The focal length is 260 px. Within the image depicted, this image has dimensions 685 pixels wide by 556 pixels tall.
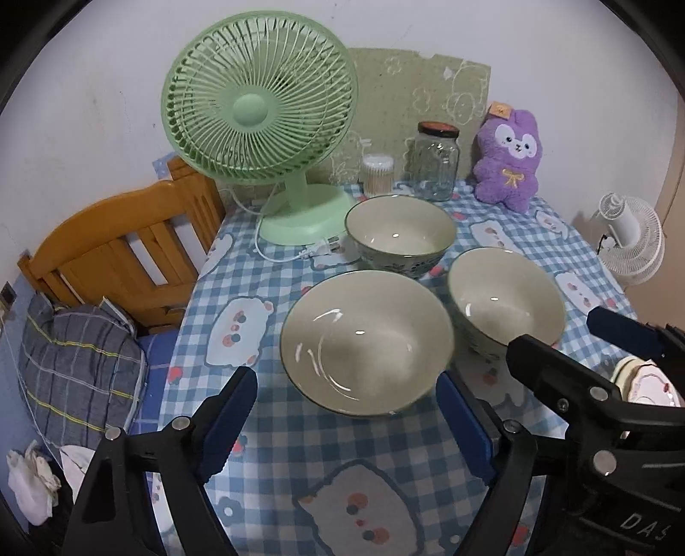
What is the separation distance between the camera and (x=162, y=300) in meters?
0.629

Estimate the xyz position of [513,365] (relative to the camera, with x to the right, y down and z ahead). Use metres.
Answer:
(0.069, 0.027, 0.090)

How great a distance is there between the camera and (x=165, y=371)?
22.31 inches

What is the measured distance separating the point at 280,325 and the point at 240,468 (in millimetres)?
158

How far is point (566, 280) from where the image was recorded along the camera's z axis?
29.9 cm

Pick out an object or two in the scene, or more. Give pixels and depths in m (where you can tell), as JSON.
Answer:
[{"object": "wooden headboard", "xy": [124, 248], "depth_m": 0.490}, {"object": "glass jar", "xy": [435, 165]}, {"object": "blue checked tablecloth", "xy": [300, 453], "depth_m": 0.194}, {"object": "green desk fan", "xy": [257, 107], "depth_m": 0.190}, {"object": "purple plush", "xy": [512, 158], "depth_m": 0.361}, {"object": "swab pot", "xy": [378, 173], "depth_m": 0.408}]

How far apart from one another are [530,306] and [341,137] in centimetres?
28.1

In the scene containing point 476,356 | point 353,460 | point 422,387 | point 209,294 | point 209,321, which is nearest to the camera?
point 422,387

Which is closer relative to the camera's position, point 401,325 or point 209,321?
point 401,325

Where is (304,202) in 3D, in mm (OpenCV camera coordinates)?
(-65, -154, 393)

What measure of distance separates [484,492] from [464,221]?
1.280 feet

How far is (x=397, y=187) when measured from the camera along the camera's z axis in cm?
47.9

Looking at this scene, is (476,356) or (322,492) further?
(476,356)

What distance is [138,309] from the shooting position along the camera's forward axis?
645mm

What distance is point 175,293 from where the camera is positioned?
0.621 metres

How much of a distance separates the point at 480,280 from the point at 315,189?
33.2 centimetres

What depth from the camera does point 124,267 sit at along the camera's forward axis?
0.526 metres

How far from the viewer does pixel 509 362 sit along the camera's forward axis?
9.2cm
